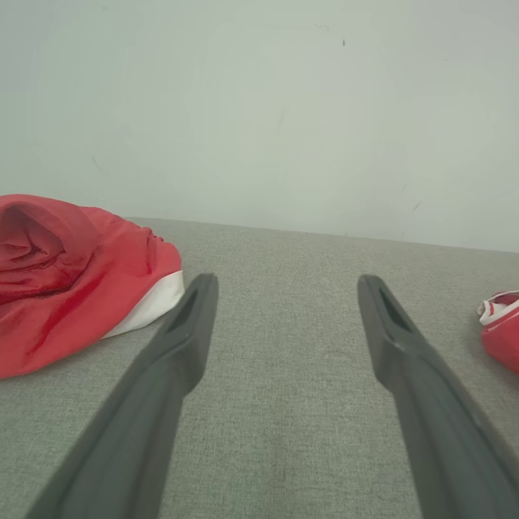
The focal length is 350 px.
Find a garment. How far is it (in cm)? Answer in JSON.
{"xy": [64, 280], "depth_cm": 26.0}
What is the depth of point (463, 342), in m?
0.297
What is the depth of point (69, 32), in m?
0.523
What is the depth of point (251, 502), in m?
0.187
